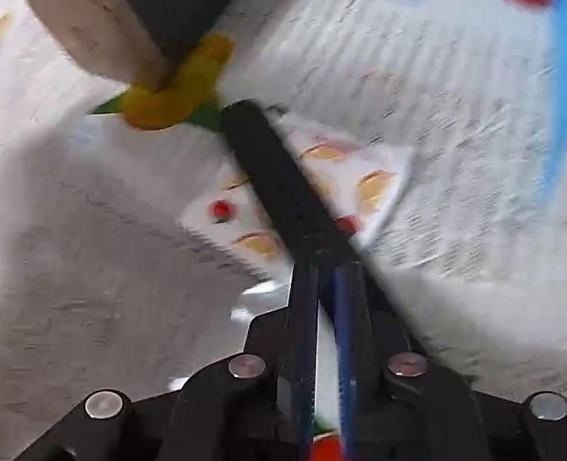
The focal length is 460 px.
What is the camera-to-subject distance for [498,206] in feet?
0.454

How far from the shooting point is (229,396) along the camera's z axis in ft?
0.241

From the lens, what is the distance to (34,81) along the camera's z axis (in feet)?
0.811

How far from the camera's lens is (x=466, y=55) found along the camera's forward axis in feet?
0.545

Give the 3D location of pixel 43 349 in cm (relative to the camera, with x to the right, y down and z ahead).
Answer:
(-9.9, 5.2, 16.6)

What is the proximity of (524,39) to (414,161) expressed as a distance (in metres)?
0.078

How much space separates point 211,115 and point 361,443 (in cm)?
15.5

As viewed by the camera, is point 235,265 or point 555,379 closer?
point 555,379

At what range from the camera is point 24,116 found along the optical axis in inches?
9.20

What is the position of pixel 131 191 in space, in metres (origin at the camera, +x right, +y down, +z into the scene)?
(-0.065, -0.015, 0.186)

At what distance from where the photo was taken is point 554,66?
0.152 m

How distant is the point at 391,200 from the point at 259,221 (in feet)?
0.154

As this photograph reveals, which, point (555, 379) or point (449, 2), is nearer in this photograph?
point (555, 379)

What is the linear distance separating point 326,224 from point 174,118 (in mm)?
92

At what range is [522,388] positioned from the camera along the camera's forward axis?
0.374ft

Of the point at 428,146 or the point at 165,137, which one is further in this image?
the point at 165,137

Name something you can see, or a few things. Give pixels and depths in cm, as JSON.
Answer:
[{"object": "fruit-print sachet", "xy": [360, 181], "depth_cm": 15.7}]

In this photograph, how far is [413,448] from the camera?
0.067m
